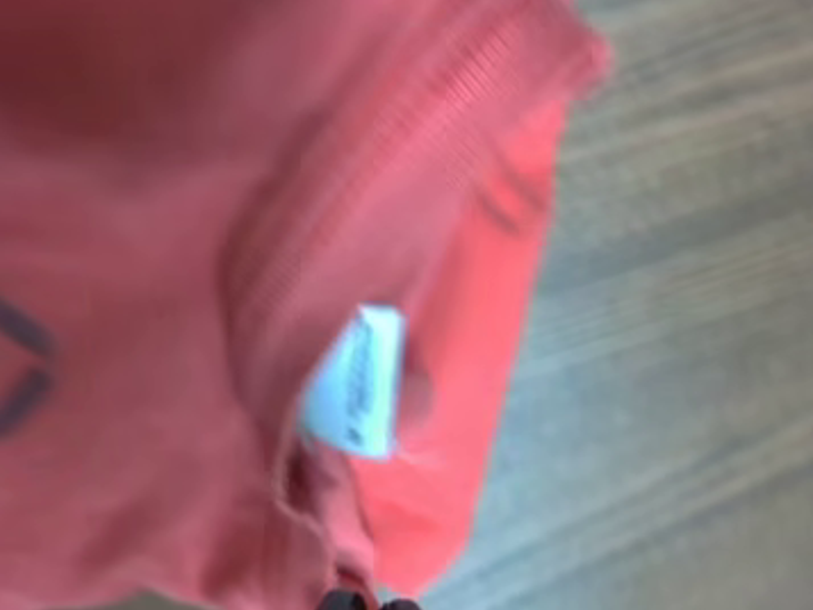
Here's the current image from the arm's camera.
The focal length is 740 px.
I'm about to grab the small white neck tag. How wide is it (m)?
0.017 m
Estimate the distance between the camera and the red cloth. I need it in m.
0.129 m
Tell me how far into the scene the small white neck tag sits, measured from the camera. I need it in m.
0.146 m
